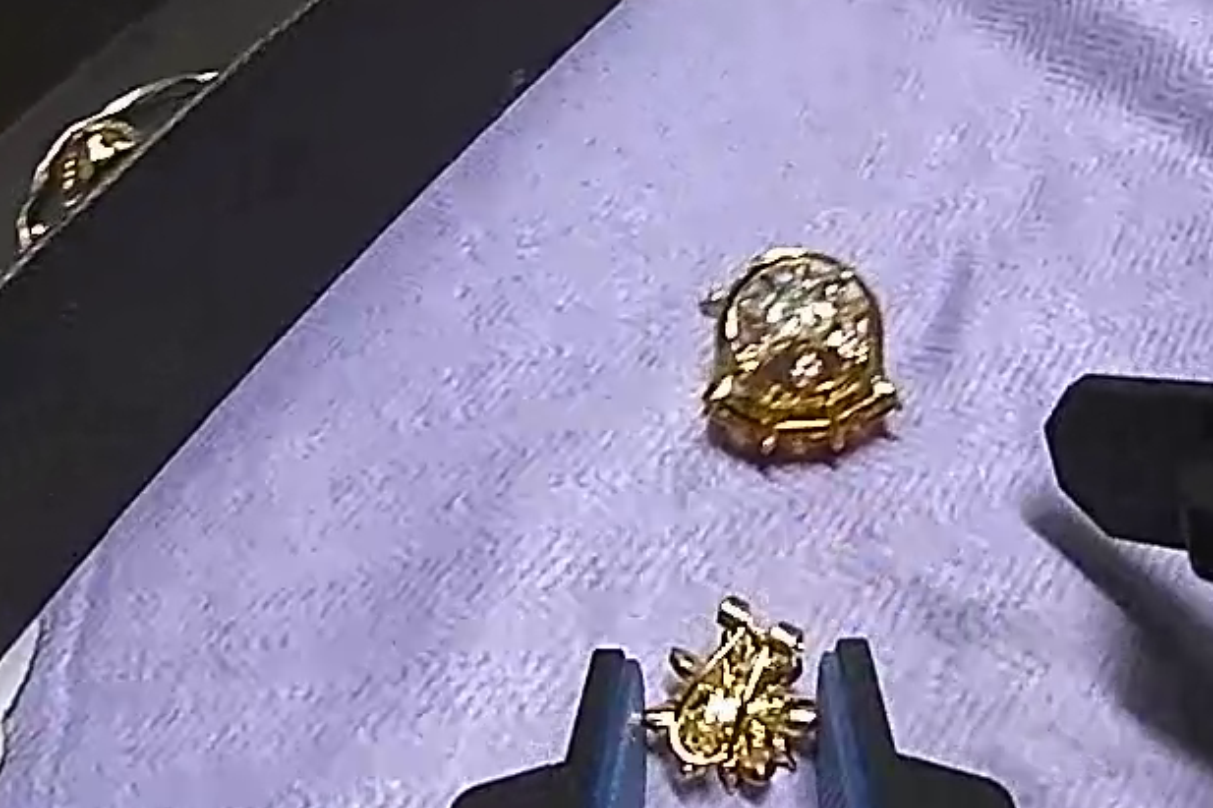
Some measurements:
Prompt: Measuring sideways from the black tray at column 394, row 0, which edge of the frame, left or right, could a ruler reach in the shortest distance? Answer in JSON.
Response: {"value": "left"}

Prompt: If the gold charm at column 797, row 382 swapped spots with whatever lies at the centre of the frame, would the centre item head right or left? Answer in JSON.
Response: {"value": "right"}

